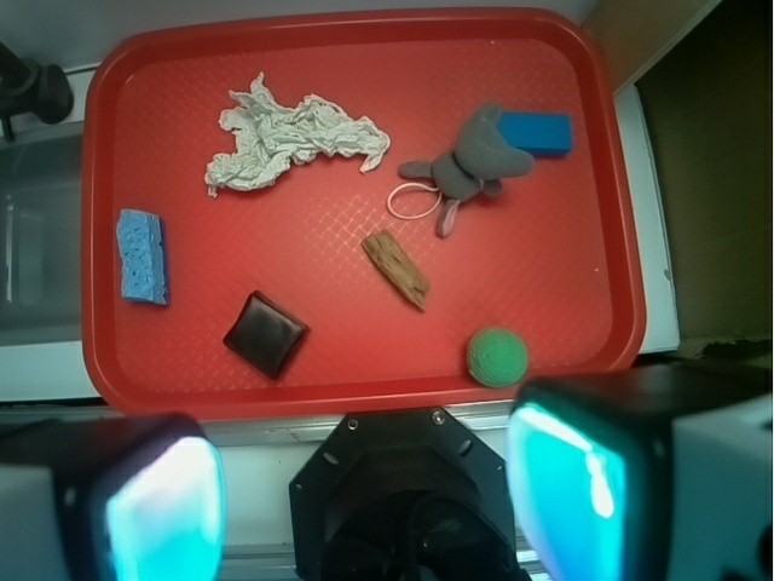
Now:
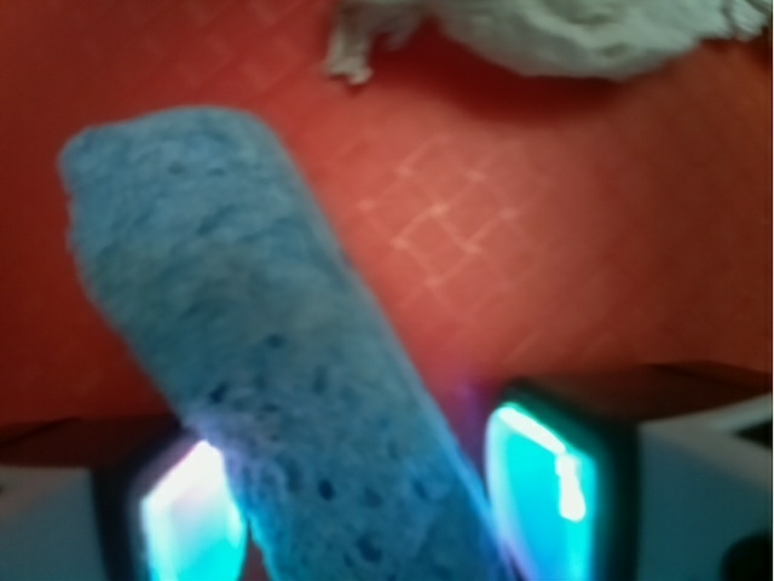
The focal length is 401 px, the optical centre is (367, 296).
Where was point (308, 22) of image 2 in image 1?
[208, 186]
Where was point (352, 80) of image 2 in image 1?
[218, 198]
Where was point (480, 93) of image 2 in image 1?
[248, 196]
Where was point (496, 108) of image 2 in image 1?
[252, 199]
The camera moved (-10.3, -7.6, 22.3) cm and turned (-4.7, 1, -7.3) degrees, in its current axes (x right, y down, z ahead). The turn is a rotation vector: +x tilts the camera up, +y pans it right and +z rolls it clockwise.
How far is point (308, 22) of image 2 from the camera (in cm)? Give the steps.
Match in image 1: (208, 186)
Lens distortion: too large to triangulate
Depth ~ 6.6 cm
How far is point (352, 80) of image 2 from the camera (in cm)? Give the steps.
Match in image 1: (218, 198)
Lens distortion: small
Without the rotation = (218, 198) rotated by (4.7, -1, 7.3) degrees = (222, 142)
Disparity in x = 222 - 352 = -130 px
Pixels from centre = 222 - 367 = -145 px
Depth = (focal length * move right - pixels from centre * move ahead) / disparity = (401 * (-10.3) - (-145) * 22.3) / (-130) = (-4130.3 - (-3233.5)) / (-130) = -896.8 / (-130) = 6.9 cm
